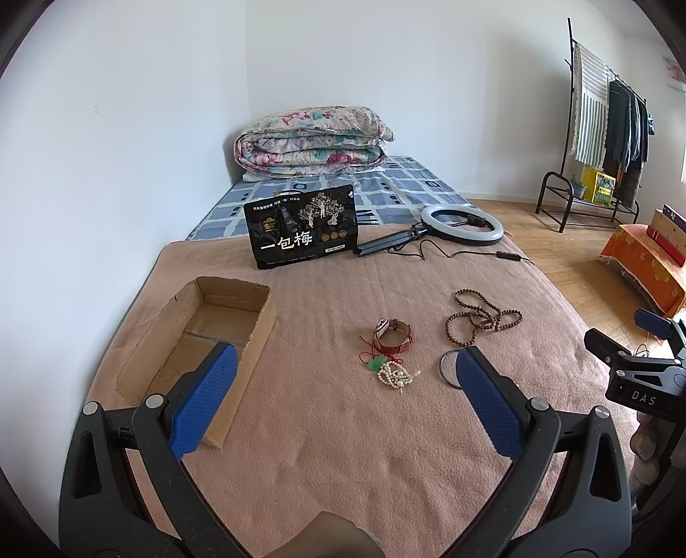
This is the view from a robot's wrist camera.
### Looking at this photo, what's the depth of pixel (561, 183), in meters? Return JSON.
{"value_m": 1.536}

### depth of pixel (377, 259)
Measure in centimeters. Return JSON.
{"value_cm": 57.9}

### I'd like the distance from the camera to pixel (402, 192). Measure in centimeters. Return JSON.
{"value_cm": 96.8}

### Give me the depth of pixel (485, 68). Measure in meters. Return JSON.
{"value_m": 1.225}

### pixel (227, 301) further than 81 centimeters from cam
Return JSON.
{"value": false}

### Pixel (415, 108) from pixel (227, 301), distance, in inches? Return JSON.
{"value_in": 63.5}

